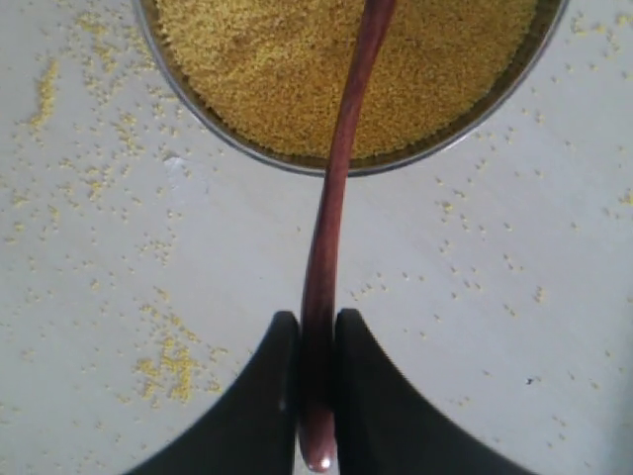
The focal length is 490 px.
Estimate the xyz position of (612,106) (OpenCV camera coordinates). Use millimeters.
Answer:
(122, -46, 202)

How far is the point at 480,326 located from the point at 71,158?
0.712ft

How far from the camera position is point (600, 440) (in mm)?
222

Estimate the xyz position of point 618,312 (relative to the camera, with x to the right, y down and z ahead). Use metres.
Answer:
(0.132, 0.041, 0.213)

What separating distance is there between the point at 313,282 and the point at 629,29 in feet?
0.58

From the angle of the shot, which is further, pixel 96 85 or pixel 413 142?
pixel 96 85

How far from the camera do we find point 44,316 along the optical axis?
26.9cm

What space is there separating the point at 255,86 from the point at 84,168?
0.12m

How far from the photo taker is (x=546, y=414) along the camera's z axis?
225mm

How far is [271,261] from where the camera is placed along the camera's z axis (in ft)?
0.79

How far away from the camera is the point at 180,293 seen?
0.25 meters

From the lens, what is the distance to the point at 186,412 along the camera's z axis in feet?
0.86

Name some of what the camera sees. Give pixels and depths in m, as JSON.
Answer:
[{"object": "wooden spoon", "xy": [337, 177], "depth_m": 0.124}]

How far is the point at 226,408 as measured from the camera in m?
0.08

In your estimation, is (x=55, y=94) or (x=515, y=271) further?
(x=55, y=94)

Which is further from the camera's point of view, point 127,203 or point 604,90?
point 127,203

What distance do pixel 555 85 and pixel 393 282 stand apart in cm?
10.9

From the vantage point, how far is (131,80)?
0.780 feet
